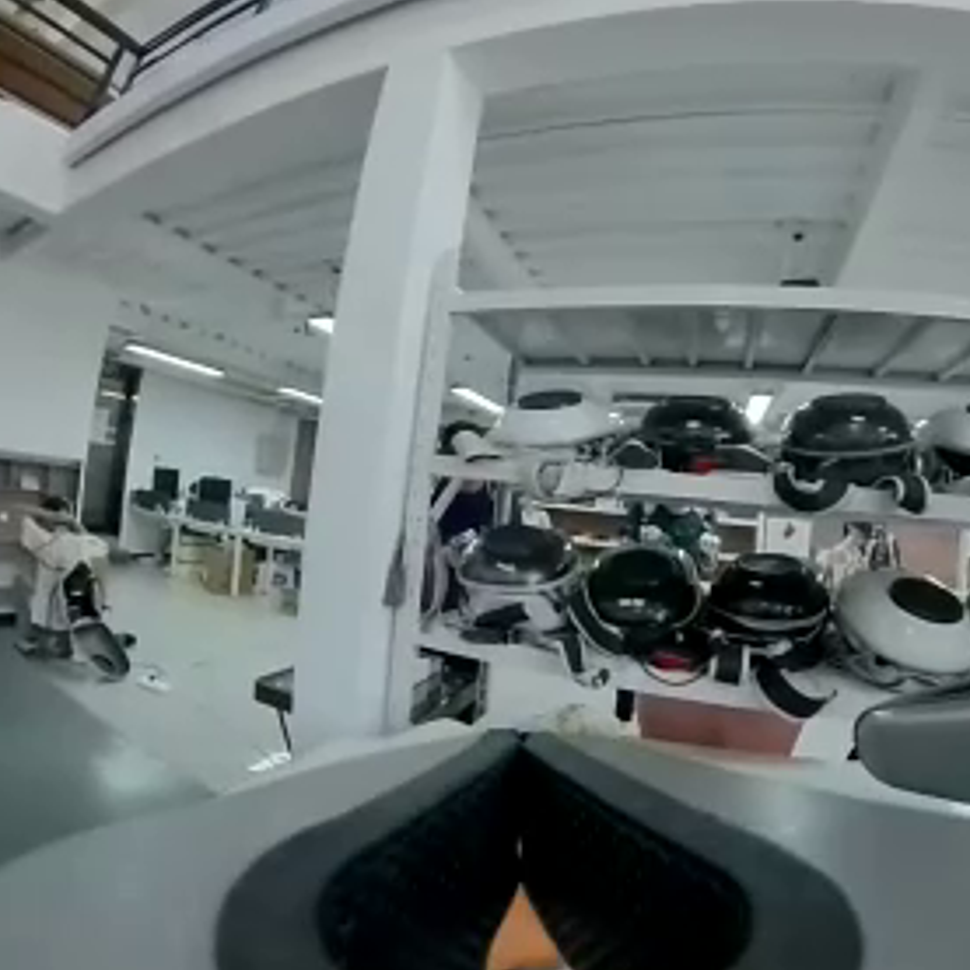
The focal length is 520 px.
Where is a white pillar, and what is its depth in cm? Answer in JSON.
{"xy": [379, 393], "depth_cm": 124.2}
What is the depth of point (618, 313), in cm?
123.8
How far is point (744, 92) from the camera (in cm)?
157.8
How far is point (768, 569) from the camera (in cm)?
117.8
